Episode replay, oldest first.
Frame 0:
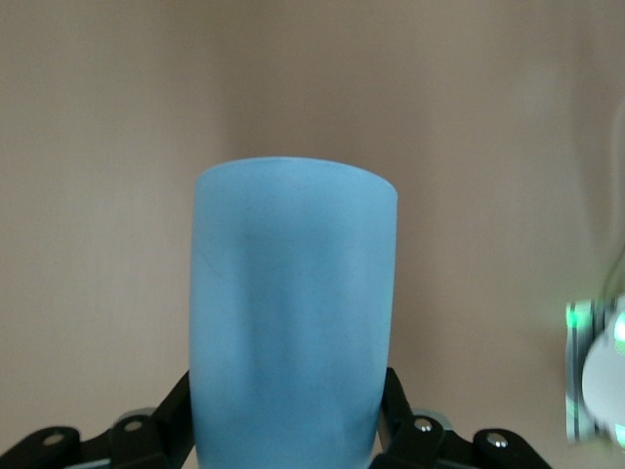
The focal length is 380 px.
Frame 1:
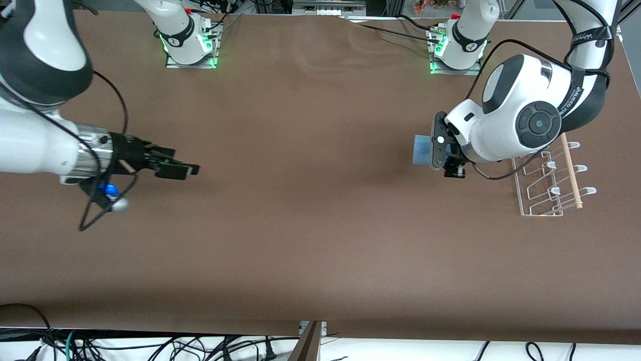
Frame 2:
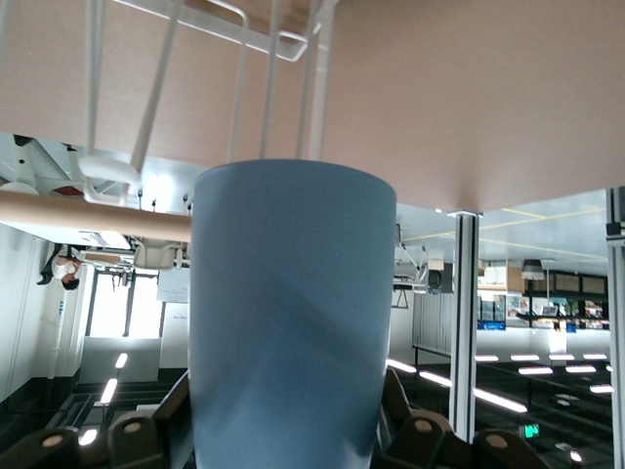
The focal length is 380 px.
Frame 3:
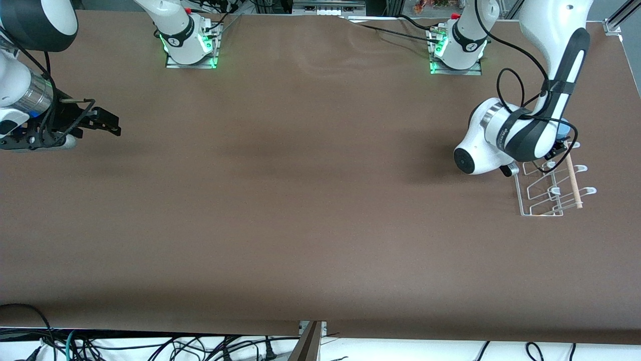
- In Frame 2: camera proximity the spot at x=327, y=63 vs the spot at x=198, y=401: spot at x=198, y=401
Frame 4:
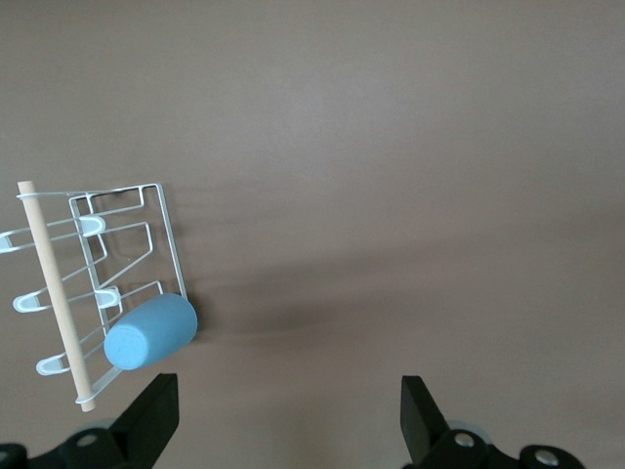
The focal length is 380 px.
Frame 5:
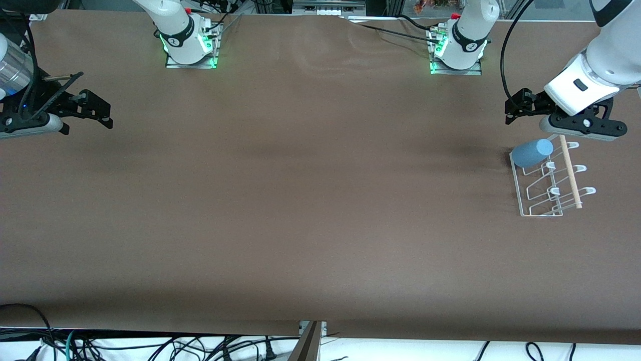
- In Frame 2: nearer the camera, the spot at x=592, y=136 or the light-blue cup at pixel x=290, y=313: light-blue cup at pixel x=290, y=313
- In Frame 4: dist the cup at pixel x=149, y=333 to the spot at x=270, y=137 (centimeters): 29.5
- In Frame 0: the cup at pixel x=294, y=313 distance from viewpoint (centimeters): 10.7
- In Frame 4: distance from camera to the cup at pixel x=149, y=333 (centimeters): 42.2
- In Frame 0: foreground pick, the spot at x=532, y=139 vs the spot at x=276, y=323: spot at x=276, y=323
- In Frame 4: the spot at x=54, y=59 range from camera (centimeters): 51.1
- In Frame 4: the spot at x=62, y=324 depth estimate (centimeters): 39.4
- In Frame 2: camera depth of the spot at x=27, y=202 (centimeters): 16.2
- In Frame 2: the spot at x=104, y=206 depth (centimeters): 17.6
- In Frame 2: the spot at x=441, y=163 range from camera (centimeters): 54.1
